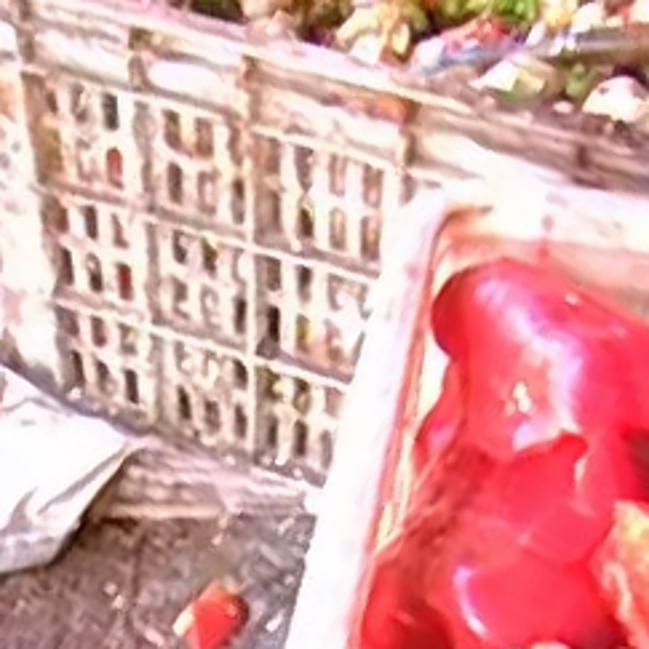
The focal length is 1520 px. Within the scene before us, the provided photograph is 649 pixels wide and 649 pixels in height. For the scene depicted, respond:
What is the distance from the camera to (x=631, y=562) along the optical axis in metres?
0.452

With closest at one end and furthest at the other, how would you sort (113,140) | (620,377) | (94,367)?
(620,377)
(113,140)
(94,367)

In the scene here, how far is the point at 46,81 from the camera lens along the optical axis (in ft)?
2.499

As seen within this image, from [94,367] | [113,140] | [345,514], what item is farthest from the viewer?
[94,367]

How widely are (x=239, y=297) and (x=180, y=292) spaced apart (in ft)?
0.118

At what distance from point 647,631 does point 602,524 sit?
3.4 centimetres

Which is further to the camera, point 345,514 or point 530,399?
point 530,399

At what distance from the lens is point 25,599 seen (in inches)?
31.17

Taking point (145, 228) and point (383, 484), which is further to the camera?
point (145, 228)

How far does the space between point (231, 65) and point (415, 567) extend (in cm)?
30.7

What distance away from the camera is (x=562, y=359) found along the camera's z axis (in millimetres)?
502

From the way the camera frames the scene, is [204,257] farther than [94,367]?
No

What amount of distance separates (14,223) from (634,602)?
0.485 metres

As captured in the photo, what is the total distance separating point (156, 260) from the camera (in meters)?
0.810

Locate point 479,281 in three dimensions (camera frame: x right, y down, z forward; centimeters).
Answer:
(5.8, -1.6, 56.5)

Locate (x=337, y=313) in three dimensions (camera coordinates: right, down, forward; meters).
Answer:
(0.007, -0.006, 0.776)

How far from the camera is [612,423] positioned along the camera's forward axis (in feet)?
1.574

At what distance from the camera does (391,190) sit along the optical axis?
0.708 m

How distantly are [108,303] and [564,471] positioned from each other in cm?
40.9

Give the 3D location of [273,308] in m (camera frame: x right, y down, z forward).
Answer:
(-0.026, -0.008, 0.795)

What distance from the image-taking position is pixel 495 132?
65.7 centimetres

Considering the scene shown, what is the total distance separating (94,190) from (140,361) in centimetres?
11.1

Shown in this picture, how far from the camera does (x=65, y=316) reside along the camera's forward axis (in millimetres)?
864
